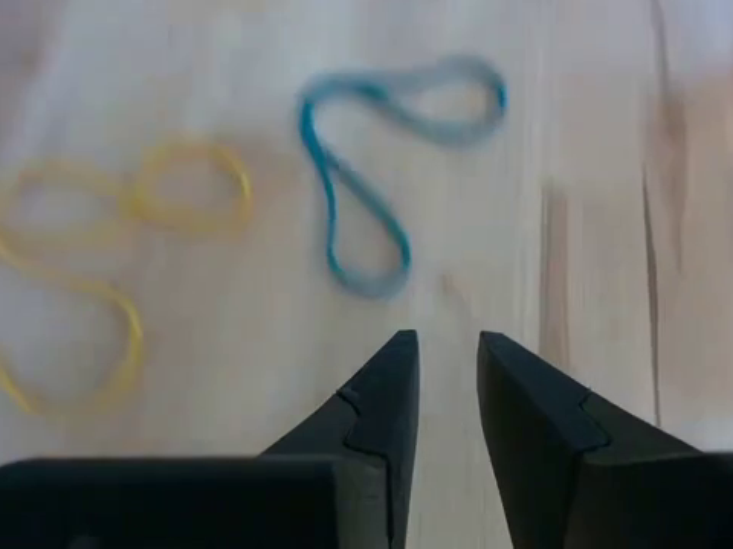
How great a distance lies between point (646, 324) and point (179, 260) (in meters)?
0.161

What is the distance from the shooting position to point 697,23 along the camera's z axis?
221 mm

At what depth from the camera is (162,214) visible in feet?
0.531

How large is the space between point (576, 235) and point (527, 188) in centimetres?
2.5

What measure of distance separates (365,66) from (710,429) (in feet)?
0.596

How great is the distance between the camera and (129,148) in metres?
0.167

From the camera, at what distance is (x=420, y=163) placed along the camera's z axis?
7.07 inches

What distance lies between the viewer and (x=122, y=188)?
16.3 centimetres

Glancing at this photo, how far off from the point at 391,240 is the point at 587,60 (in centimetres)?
12.3

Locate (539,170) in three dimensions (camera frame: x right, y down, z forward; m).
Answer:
(0.067, -0.040, 0.186)

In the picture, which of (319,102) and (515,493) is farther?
(319,102)

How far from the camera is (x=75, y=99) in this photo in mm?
170

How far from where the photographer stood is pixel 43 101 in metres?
0.168

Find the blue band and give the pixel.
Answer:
(315,147)

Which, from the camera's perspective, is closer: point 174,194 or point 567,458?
point 567,458

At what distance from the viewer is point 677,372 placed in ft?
0.551

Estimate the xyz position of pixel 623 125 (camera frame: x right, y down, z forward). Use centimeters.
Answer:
(10.7, -6.2, 19.8)

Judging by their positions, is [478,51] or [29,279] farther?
[478,51]
